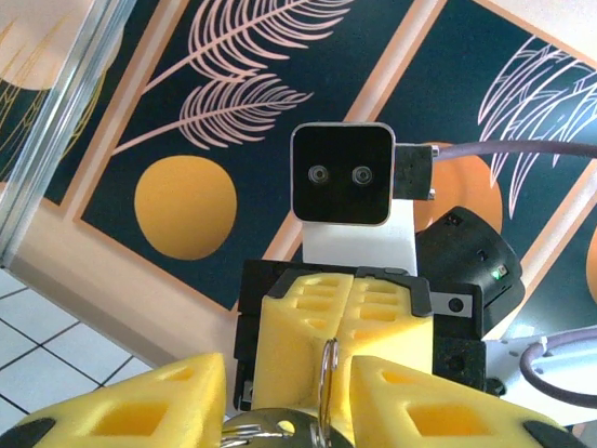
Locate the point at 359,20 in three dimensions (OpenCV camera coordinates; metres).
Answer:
(0.093, -0.310, 0.648)

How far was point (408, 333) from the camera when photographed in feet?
0.373

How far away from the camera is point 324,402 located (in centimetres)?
9.6

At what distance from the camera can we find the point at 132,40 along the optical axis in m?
0.678

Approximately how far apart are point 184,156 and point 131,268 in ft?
0.712

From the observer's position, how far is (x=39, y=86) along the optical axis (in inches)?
25.02

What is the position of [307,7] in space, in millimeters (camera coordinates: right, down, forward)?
(14, -333, 651)

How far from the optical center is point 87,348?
0.611 meters

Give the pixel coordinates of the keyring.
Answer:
(327, 384)

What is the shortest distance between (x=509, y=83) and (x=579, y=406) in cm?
50.3

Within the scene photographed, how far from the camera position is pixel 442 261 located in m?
0.243

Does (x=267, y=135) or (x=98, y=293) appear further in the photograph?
(x=98, y=293)

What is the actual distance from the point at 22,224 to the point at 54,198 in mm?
74

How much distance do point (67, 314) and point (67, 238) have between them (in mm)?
146

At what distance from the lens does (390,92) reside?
25.95 inches

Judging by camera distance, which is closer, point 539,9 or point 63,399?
point 63,399

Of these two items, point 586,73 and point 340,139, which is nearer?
point 340,139

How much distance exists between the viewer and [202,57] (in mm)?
674
